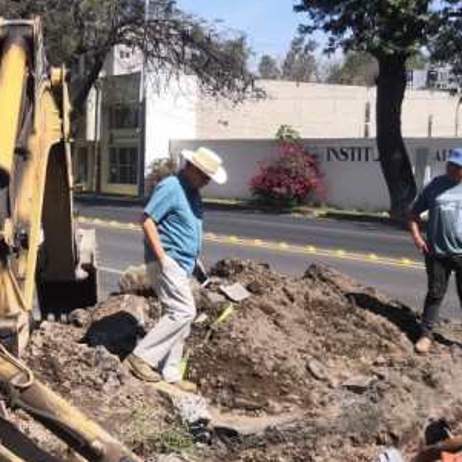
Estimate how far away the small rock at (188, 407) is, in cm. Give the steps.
Endpoints: (171, 406), (208, 406)
True span ≈ 21.0 cm
Apparent span = 208 − 171 = 37 px
Focal length ≈ 950 px
Distance from the camera = focal length × true span ÷ apparent span = 950 × 21.0 ÷ 37 = 539.2 cm
